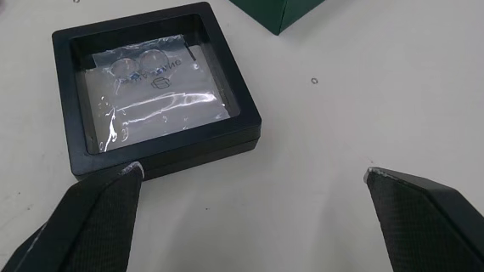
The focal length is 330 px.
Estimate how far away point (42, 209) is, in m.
0.124
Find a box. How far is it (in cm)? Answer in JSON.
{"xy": [154, 92], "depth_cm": 14.0}
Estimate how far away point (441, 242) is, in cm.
6.8
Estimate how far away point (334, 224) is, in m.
0.126
